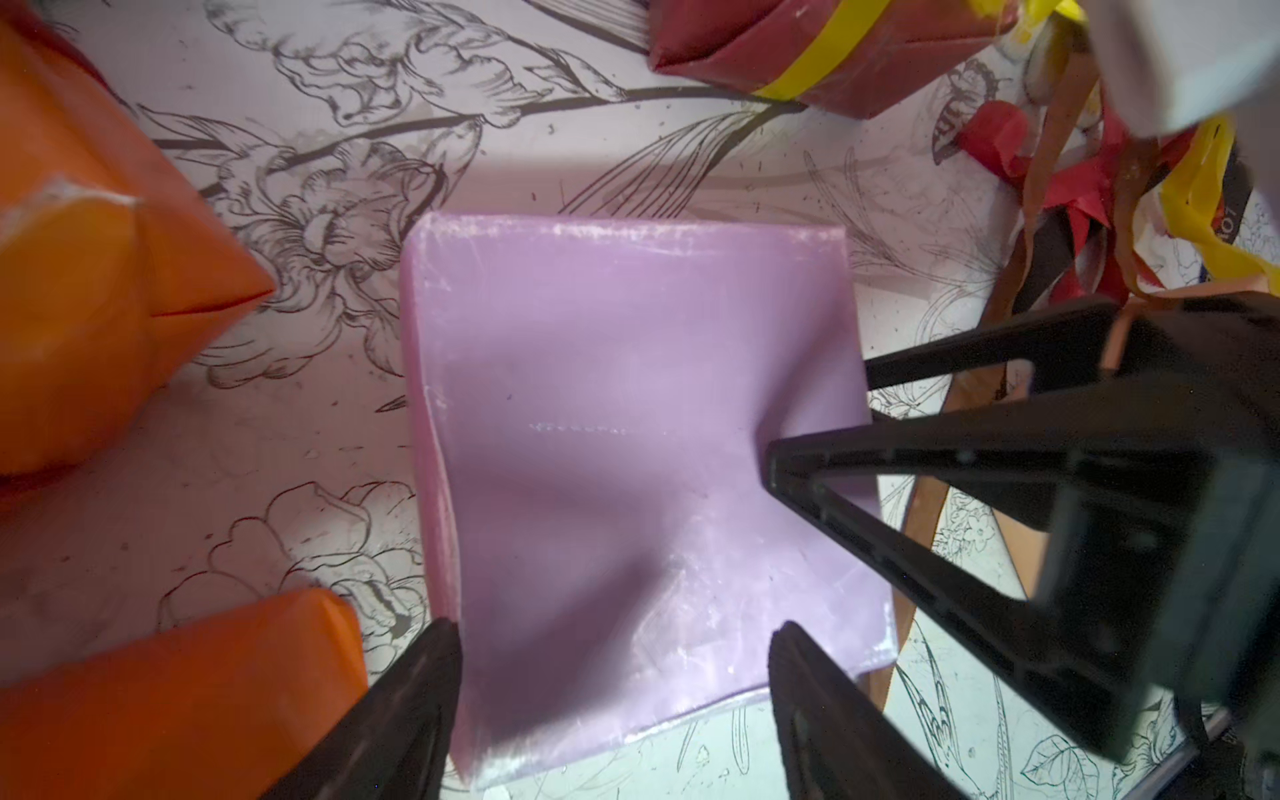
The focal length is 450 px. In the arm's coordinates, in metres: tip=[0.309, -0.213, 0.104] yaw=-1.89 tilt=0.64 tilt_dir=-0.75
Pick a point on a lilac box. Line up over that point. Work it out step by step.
Lilac box: at (615, 357)
Spot straight below the gripper: (598, 616)
Error right in the picture ≈ 0.003 m
Error up in the picture ≈ 0.060 m
Picture right, in the arm's axes = (cos(yaw), sin(yaw)) = (cos(-1.89), sin(-1.89)) = (-0.314, -0.949)
Picture up, in the arm's axes = (-sin(yaw), cos(yaw)) = (0.949, -0.314)
Move = error right × picture right + error up × picture up = 0.003 × (-0.314, -0.949) + 0.060 × (0.949, -0.314) = (0.056, -0.022) m
Goal = tip + move = (0.309, -0.213) + (0.056, -0.022) = (0.365, -0.235) m
Length of the move = √(0.056² + (-0.022)²) = 0.060 m
Lined up to begin with (within 0.02 m)? 0.060 ≥ 0.02, so no
